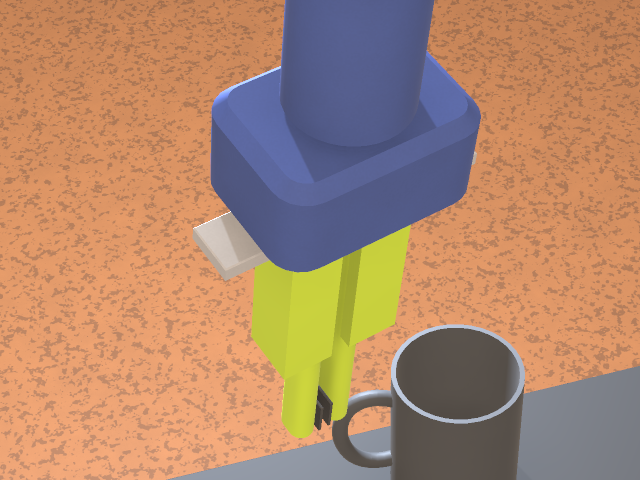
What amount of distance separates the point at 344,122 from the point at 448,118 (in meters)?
0.038

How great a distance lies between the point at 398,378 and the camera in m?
1.046

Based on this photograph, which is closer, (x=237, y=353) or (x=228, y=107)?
(x=228, y=107)

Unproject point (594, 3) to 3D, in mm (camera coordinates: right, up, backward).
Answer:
(404, 348, -2508)

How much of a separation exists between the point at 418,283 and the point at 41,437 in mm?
496

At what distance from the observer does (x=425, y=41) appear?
19.11 inches

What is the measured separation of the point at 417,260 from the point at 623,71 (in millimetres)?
482

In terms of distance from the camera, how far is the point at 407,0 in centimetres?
46.0

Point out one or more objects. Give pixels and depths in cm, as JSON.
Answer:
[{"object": "mug", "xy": [448, 389], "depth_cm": 109.1}]

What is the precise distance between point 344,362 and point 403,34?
0.588ft

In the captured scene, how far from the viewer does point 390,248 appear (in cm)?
57.0

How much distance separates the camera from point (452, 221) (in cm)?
217.1

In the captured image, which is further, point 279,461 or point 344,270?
point 279,461

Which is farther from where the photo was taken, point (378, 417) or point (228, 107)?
point (378, 417)

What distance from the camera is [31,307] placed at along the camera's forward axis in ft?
6.813

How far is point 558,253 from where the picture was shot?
212.3 cm

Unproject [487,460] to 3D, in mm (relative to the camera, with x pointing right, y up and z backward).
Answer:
(101, -132, -1024)

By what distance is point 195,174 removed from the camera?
2250mm
